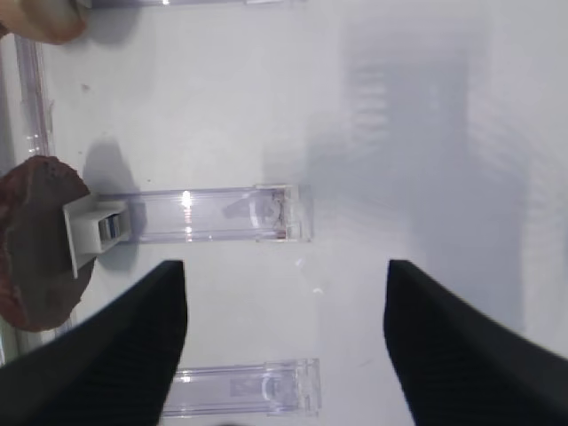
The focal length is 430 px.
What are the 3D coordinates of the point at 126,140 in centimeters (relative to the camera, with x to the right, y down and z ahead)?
(-10.2, -3.7, 27.7)

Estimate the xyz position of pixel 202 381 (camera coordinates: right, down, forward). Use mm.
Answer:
(-59, 129, 308)

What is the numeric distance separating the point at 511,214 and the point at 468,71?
0.312 feet

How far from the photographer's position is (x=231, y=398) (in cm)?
31.1

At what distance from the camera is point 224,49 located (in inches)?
10.42

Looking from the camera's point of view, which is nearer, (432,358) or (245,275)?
(432,358)

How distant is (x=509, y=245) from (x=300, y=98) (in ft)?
0.545

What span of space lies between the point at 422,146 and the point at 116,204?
0.198 m

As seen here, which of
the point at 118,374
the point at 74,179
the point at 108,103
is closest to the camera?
the point at 118,374

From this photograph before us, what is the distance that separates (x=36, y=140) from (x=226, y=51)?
13.5cm

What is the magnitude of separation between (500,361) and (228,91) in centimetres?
23.1

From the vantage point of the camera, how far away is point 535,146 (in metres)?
0.271

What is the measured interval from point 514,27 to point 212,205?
0.698ft

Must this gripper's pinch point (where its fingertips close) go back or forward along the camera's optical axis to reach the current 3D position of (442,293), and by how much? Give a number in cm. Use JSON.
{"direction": "back", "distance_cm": 2.4}

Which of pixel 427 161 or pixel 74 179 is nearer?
pixel 74 179

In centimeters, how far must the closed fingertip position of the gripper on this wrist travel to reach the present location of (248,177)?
16.4

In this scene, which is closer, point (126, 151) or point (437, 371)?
point (437, 371)

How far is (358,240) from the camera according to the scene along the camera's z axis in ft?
0.940

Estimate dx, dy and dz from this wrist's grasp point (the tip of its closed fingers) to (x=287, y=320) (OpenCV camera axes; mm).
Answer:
(1, 59, 176)

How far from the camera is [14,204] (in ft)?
0.662

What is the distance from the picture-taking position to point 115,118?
0.902 feet

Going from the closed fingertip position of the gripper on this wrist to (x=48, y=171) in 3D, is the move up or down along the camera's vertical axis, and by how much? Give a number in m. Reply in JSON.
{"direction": "up", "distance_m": 0.039}

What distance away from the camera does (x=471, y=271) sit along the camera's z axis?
0.289m

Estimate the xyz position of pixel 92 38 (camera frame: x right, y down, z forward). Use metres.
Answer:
(-0.118, -0.098, 0.265)

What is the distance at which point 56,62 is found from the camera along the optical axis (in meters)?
0.269

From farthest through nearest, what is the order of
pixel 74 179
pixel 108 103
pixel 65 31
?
pixel 108 103
pixel 74 179
pixel 65 31

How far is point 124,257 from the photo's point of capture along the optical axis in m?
0.293
